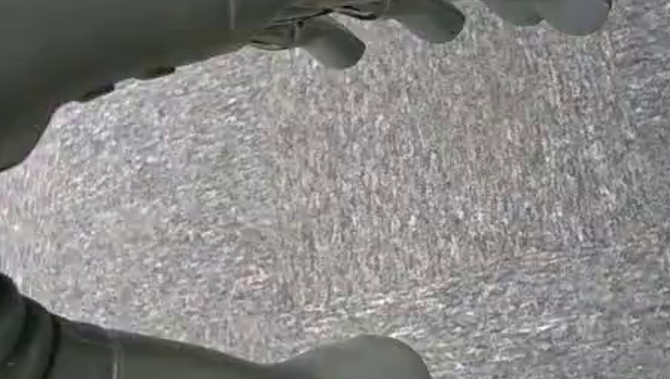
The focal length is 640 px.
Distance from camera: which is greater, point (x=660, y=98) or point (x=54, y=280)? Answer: point (x=54, y=280)
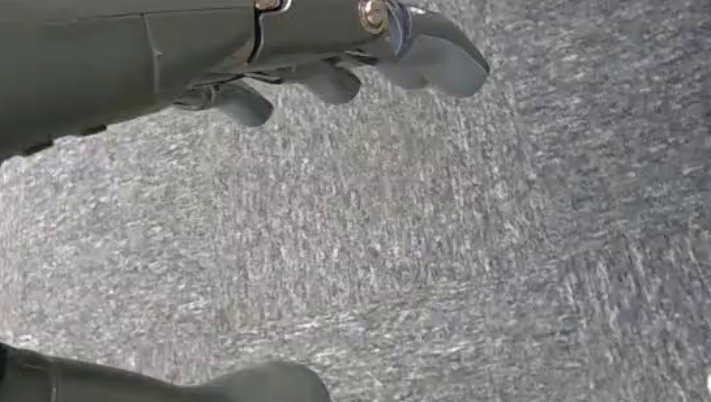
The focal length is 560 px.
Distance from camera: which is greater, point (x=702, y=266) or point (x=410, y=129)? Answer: point (x=410, y=129)
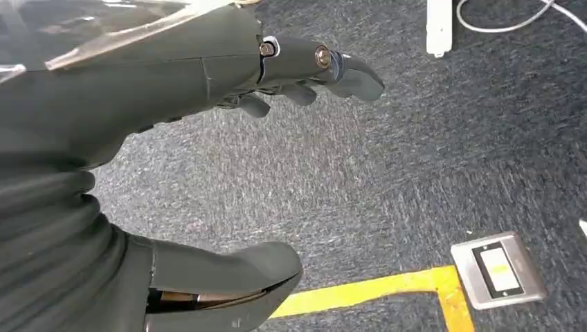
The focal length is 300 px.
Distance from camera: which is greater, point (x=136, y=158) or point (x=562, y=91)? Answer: point (x=136, y=158)
